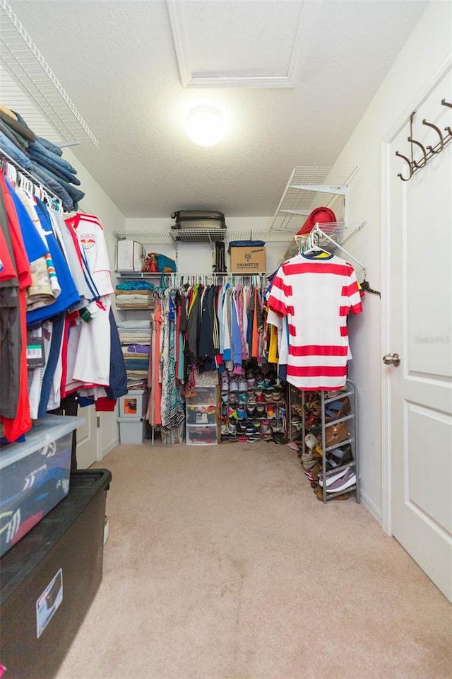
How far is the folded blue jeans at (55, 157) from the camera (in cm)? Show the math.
Endpoints: (28, 152), (74, 168)
Real span ≈ 19.7 cm
Apparent span = √((74 - 28)² + (168 - 152)²) = 49 px
Focal length ≈ 270 px
Depth = focal length × real span / apparent span = 270 × 19.7 / 49 = 108.6 cm
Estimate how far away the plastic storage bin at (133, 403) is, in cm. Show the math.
Endpoints: (118, 401), (147, 401)
Real span ≈ 29.7 cm
Apparent span = 147 - 118 = 29 px
Depth = focal length × real span / apparent span = 270 × 29.7 / 29 = 276.5 cm
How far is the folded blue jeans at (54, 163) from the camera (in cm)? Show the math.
Endpoints: (28, 149), (80, 181)
Real span ≈ 25.7 cm
Apparent span = √((80 - 28)² + (181 - 149)²) = 61 px
Depth = focal length × real span / apparent span = 270 × 25.7 / 61 = 113.8 cm
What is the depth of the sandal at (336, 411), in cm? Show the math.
Endpoints: (324, 412), (350, 405)
Real span ≈ 17.5 cm
Apparent span = √((350 - 324)² + (412 - 405)²) = 27 px
Depth = focal length × real span / apparent span = 270 × 17.5 / 27 = 175.0 cm
